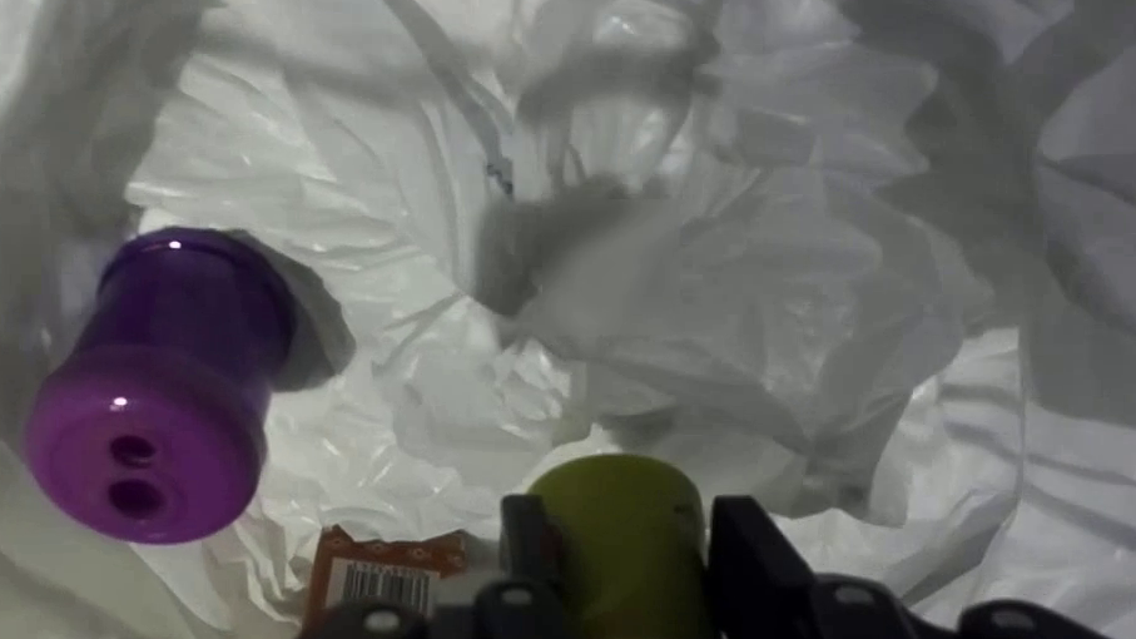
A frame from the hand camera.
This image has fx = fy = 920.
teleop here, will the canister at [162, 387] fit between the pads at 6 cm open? Yes.
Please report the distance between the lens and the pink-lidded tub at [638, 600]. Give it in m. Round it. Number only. 0.15
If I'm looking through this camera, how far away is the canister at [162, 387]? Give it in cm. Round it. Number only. 17
